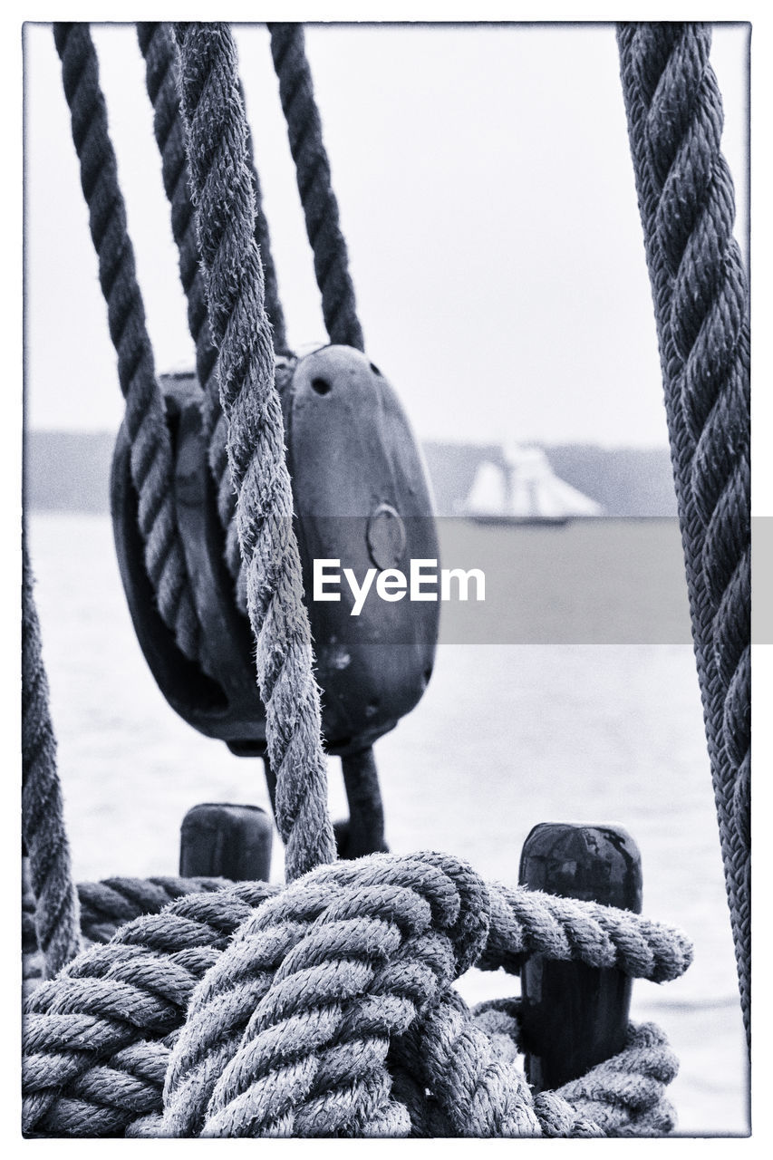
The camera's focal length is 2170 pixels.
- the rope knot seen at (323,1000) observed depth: 30 inches
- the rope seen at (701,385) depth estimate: 32 inches
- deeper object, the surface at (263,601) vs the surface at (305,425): the surface at (305,425)
